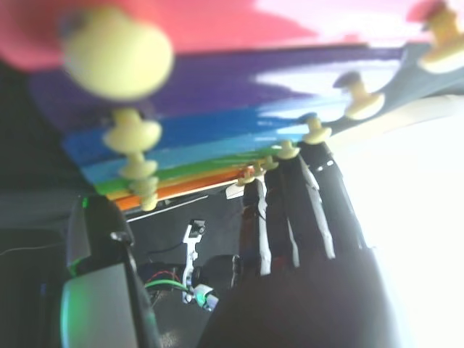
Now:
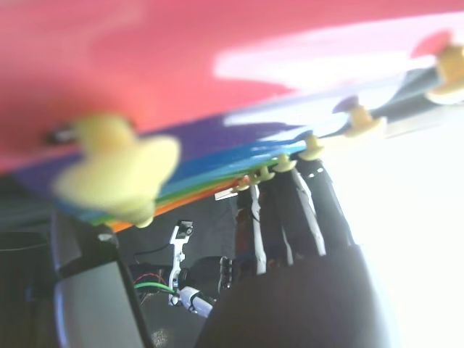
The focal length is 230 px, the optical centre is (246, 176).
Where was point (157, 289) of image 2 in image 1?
[171, 287]
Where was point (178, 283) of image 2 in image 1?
[192, 281]
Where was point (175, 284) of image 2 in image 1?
[189, 282]
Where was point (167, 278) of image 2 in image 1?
[180, 275]
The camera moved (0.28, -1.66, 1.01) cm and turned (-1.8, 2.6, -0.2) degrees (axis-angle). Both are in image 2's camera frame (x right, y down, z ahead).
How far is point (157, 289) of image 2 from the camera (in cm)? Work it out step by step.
In image 1: (171, 287)
Lens distortion: small
With the camera's turn undone = (171, 287) rotated by (1.8, -2.6, 0.2) degrees = (160, 280)
Disparity in y = 280 - 289 = -9 px, too small to triangulate
Depth by eye: about 46.2 cm
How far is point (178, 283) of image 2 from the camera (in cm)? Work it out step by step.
In image 1: (192, 281)
Lens distortion: small
With the camera's turn undone = (192, 281) rotated by (1.8, -2.6, 0.2) degrees = (181, 273)
Disparity in y = 273 - 283 = -10 px
Pixels from centre = 273 - 176 = 97 px
Depth = (focal length * move down - pixels from centre * move ahead) / disparity = (230 * (-1.66) - 97 * 1.01) / (-10) = (-381.8 - 97.97) / (-10) = -479.77 / (-10) = 48.0 cm
